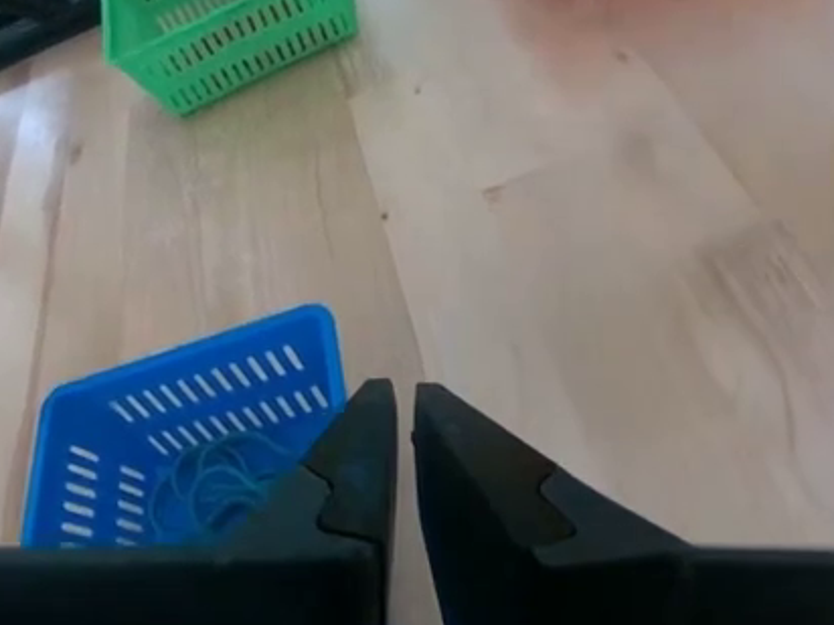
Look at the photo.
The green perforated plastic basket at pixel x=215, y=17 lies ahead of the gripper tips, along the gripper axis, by 29.0 centimetres.
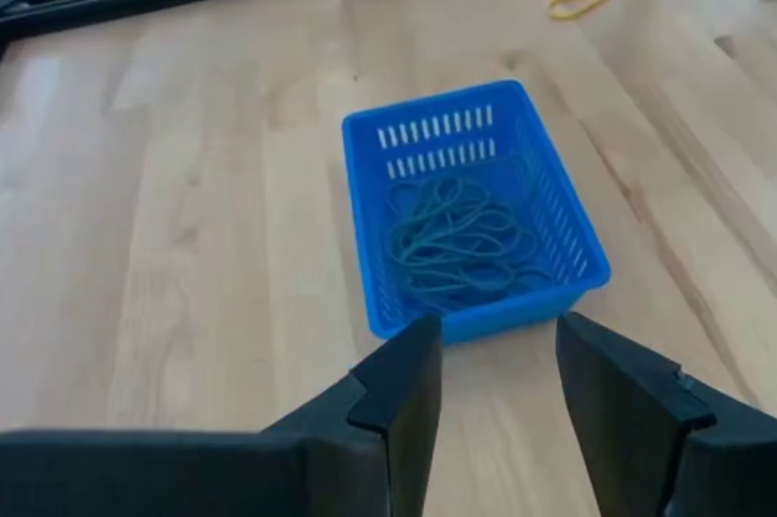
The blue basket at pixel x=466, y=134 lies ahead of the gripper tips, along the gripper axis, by 22.3 centimetres.
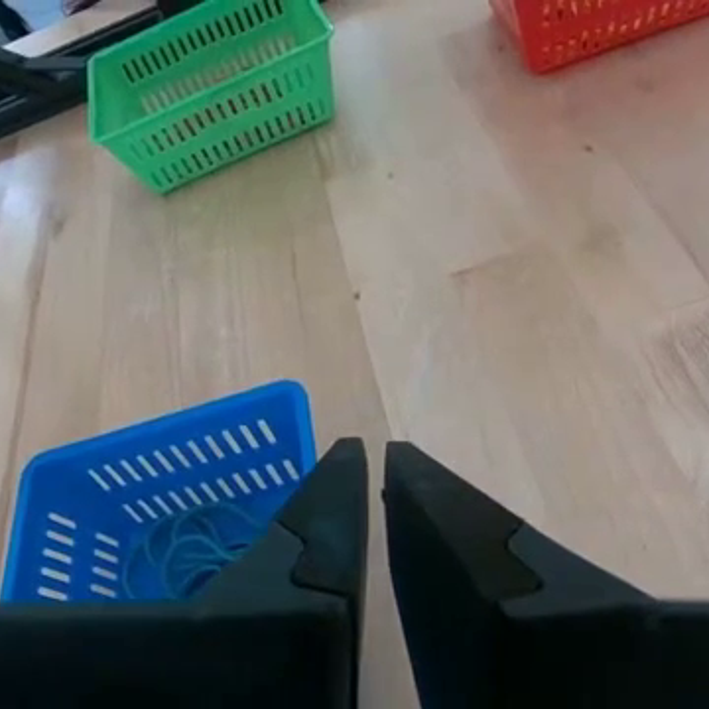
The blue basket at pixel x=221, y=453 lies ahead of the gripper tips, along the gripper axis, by 11.7 centimetres.
